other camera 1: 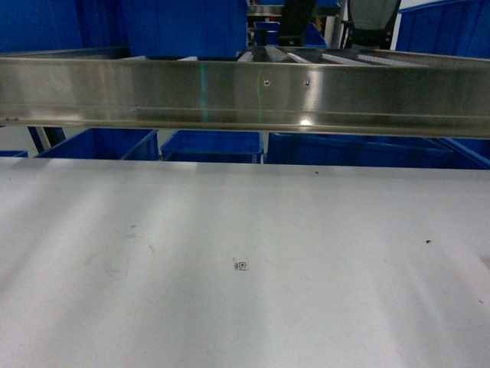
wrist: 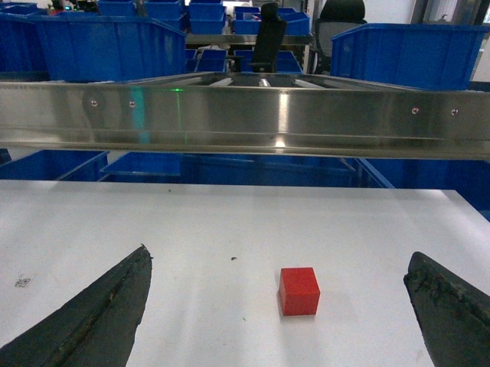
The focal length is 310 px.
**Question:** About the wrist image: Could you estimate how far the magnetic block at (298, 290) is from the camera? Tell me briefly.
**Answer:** Depth: 30.7 centimeters.

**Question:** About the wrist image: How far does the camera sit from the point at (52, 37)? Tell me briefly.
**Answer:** Estimated at 87.6 centimeters.

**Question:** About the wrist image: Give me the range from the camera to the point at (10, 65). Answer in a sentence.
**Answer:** I'd estimate 88.1 centimeters.

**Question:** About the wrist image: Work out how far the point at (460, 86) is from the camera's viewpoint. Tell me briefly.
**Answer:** 89.3 centimeters from the camera.

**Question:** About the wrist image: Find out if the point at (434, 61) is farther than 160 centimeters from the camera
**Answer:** No.

